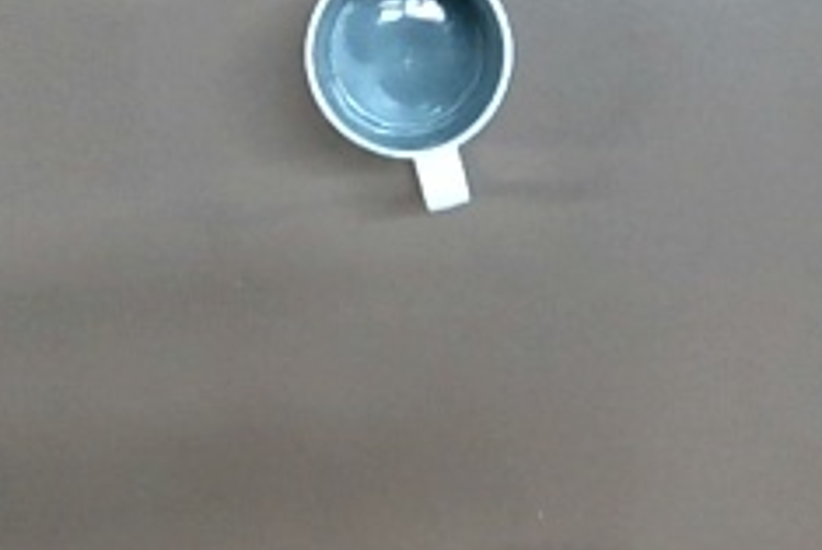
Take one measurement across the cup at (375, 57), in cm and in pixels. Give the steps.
Real span ≈ 8.5 cm
Endpoints: (307, 32), (497, 104)
Span in the image = √((497 - 307)² + (104 - 32)²) = 203 px
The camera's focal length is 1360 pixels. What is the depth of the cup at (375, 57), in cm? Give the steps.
Distance = focal length · real span / span in the image = 1360 · 8.5 / 203 = 56.9 cm
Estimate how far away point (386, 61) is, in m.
0.60
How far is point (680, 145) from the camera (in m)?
0.63
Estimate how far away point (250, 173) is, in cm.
63.4
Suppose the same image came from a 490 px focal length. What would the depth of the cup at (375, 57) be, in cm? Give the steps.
Distance = focal length · real span / span in the image = 490 · 8.5 / 203 = 20.5 cm
